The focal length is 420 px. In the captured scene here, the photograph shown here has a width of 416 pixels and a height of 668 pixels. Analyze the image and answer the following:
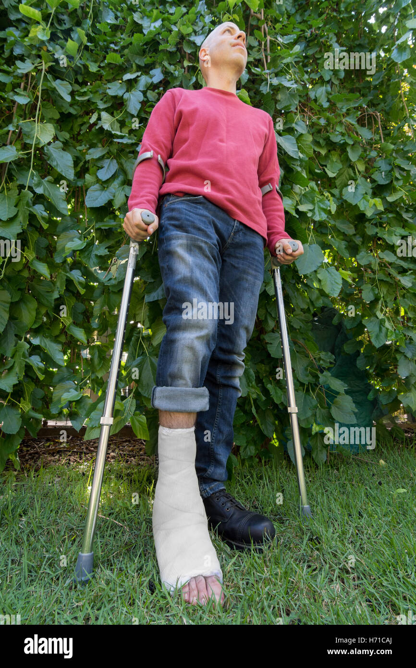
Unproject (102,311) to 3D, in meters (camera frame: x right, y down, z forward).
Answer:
(-0.40, -0.08, 1.59)

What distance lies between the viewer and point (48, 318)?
167 centimetres

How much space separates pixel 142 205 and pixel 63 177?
2.18 ft

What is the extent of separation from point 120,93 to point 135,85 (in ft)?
0.22

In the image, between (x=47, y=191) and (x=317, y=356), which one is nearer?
(x=47, y=191)

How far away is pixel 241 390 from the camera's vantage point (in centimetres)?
144

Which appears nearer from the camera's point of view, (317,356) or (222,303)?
(222,303)

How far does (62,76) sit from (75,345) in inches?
40.1

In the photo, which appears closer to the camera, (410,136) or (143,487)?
(143,487)

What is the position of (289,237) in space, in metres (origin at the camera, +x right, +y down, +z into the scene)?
(0.28, -0.34, 1.46)

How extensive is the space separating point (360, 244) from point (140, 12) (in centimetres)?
124

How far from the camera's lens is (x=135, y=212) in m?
1.11

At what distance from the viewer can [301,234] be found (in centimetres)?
160

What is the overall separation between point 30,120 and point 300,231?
1.04 meters

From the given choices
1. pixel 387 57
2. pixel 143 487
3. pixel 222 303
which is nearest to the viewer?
pixel 222 303

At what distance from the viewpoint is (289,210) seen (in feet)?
5.02

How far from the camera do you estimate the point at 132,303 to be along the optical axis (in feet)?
4.94

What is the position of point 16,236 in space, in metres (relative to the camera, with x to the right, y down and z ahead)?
(-0.63, -0.32, 1.39)

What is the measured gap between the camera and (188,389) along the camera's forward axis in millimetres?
1061

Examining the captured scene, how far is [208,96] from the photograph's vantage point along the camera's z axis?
52.8 inches

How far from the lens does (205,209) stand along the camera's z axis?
121cm

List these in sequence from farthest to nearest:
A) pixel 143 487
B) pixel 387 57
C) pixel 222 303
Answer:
pixel 387 57 > pixel 143 487 > pixel 222 303

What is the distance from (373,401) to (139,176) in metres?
1.57
